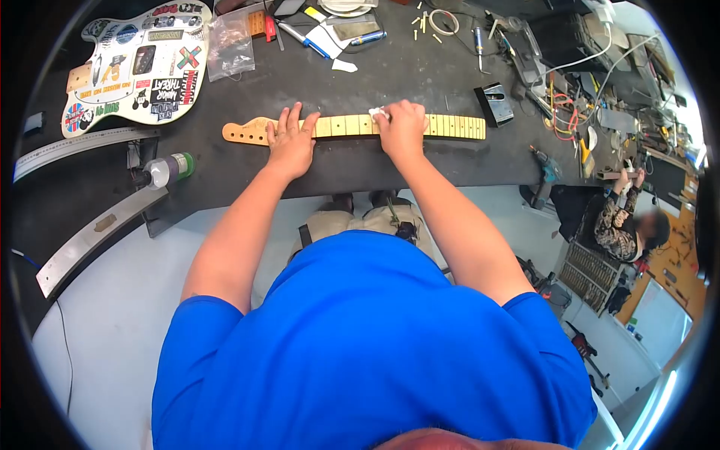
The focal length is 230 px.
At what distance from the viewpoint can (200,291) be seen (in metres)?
0.224

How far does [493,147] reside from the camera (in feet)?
1.860

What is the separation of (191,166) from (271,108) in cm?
25.2

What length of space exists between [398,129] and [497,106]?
342 millimetres

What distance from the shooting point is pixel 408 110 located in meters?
0.420

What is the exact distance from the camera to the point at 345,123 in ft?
1.567

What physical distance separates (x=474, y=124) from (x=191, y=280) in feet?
2.227

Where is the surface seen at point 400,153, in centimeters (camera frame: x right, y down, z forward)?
(7.1, -13.5, 42.5)

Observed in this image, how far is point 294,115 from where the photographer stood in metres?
0.443

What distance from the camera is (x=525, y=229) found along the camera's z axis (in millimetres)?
1684

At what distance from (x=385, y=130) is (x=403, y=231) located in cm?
25.8

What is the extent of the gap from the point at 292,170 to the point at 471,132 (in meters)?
0.450

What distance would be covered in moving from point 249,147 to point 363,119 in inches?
10.87

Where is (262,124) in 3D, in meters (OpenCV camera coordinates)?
(-0.231, -0.226, 0.453)

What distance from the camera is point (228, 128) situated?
1.454 ft

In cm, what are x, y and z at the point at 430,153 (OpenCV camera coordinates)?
(17.0, -18.1, 55.5)

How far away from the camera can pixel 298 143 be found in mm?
438

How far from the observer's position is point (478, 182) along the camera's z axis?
61.1 centimetres
